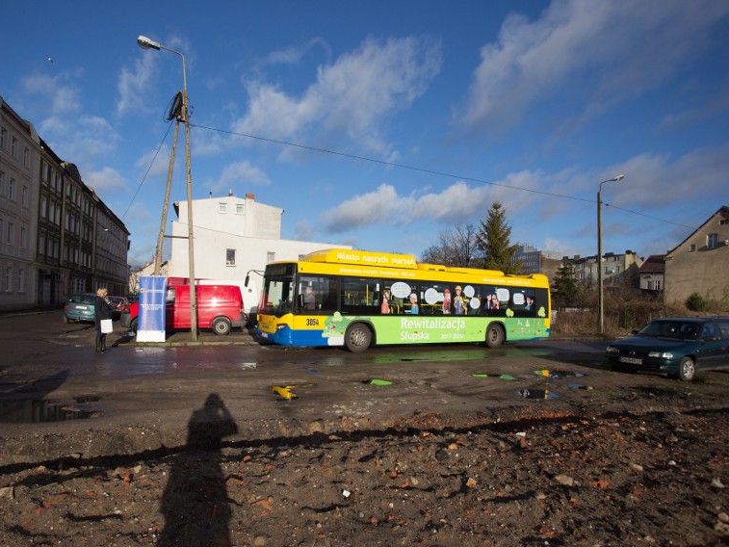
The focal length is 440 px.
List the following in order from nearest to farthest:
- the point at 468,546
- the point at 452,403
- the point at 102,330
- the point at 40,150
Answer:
the point at 468,546, the point at 452,403, the point at 102,330, the point at 40,150

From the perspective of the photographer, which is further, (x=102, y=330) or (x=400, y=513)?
(x=102, y=330)

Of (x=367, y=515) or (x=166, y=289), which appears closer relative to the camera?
(x=367, y=515)

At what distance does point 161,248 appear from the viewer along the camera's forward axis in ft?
55.3

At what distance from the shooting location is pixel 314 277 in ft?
43.9

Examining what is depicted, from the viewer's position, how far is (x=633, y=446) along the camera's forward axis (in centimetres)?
530

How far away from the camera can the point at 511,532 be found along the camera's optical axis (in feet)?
11.0

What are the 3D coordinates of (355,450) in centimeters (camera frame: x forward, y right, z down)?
(480, -10, 193)

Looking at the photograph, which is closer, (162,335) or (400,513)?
(400,513)

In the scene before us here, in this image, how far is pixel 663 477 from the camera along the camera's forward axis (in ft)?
14.6

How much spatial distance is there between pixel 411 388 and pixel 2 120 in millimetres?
38351

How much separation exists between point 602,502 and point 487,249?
30185 millimetres

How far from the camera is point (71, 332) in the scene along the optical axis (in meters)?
18.2

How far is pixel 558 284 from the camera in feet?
163

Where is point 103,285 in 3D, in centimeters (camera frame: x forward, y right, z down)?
(6630, -4007, 186)

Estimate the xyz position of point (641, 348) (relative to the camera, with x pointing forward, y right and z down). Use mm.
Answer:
(11008, 6839, 1844)

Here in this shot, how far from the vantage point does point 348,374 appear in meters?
10.2

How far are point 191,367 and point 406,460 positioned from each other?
7717 mm

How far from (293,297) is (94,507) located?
9757 millimetres

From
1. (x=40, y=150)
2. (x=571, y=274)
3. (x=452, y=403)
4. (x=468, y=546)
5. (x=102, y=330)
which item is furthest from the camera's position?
(x=571, y=274)

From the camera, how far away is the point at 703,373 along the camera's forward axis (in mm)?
12306

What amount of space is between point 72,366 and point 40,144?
38575 mm

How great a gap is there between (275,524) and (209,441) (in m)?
2.44
